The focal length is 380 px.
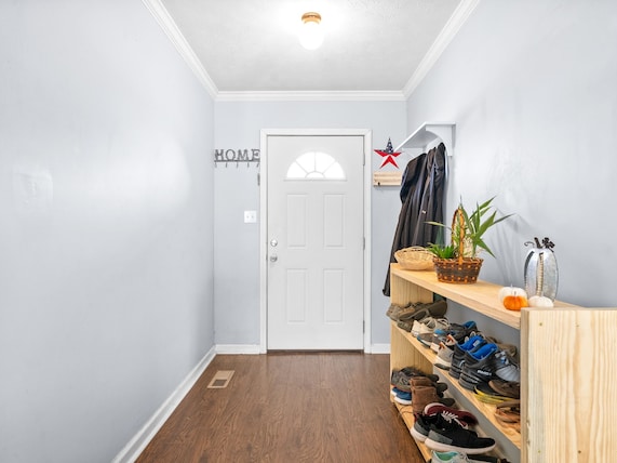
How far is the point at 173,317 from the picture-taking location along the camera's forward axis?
7.87ft

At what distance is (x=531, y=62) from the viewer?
149cm

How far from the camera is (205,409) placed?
2.35m

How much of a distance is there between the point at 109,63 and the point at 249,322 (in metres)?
2.38

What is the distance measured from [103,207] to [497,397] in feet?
5.35

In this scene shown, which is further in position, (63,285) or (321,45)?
(321,45)

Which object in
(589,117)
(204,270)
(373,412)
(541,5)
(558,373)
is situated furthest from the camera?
(204,270)

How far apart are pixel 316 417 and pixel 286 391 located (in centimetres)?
42

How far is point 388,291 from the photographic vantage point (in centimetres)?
266

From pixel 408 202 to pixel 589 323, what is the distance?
1.85 metres

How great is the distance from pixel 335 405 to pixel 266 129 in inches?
91.5

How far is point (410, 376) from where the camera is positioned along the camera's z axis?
7.39ft

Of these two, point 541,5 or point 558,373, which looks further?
point 541,5

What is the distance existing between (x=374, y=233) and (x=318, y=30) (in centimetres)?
179

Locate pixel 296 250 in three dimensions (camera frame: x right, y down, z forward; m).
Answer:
(-0.11, 0.17, 3.43)

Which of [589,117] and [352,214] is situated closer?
[589,117]

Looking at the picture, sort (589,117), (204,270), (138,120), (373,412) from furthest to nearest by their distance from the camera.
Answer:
(204,270), (373,412), (138,120), (589,117)

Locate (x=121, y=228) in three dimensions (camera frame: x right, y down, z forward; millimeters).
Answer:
(-847, -12, 1730)

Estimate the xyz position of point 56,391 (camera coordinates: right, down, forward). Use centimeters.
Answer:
(-85, 54, 130)

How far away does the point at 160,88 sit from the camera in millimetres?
2201

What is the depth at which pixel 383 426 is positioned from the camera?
83.6 inches

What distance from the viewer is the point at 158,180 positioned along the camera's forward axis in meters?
2.16

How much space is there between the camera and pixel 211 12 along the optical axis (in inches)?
85.7
